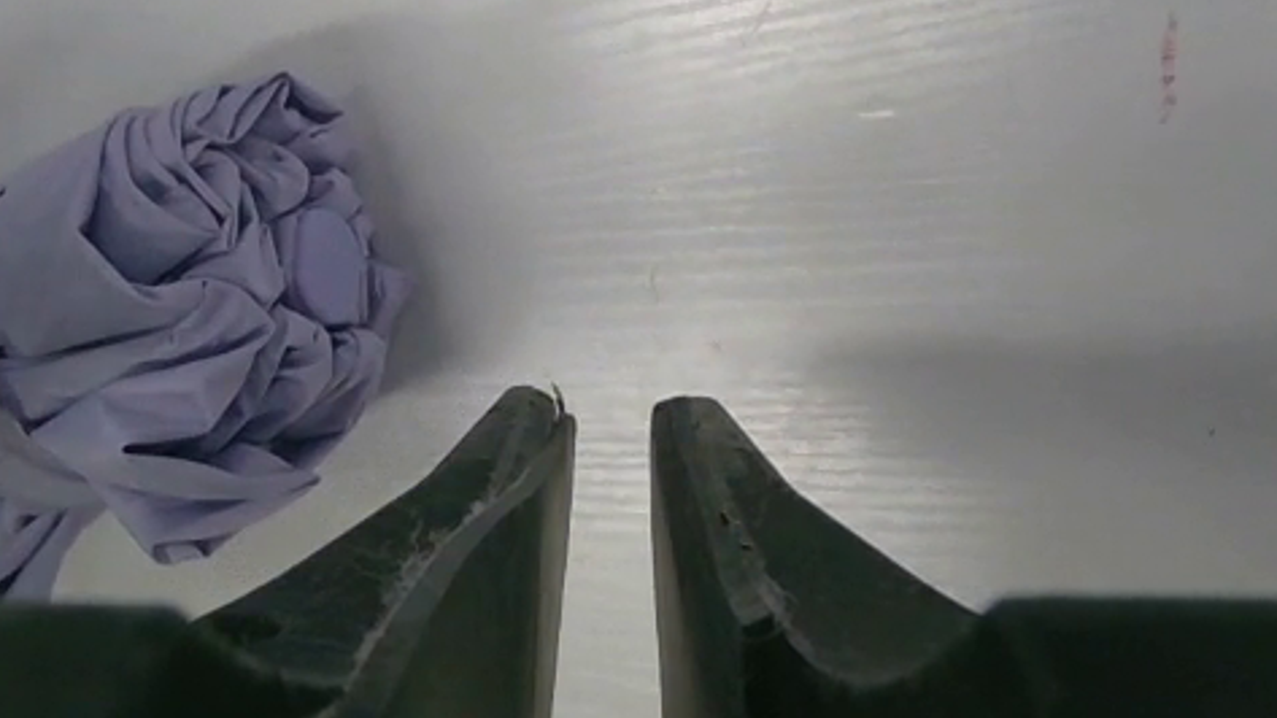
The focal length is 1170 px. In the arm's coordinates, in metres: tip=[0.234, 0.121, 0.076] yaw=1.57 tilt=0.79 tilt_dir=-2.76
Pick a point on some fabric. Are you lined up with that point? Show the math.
Fabric: at (98, 344)
Going straight down, the gripper lands at: (743, 310)
Error right in the picture ~ -0.096 m
Error up in the picture ~ -0.003 m
Picture right, in the arm's axes = (cos(yaw), sin(yaw)) = (cos(1.57), sin(1.57)) = (0.001, 1.000)
Picture up, in the arm's axes = (-sin(yaw), cos(yaw)) = (-1.000, 0.001)
Move = error right * picture right + error up * picture up = -0.096 * (0.001, 1.000) + (-0.003) * (-1.000, 0.001) = (0.003, -0.096) m
Goal = tip + move = (0.234, 0.121) + (0.003, -0.096) = (0.237, 0.025) m
Length of the move = sqrt(0.003**2 + (-0.096)**2) = 0.096 m
Lined up (within 0.02 m)? 0.096 >= 0.02, so no
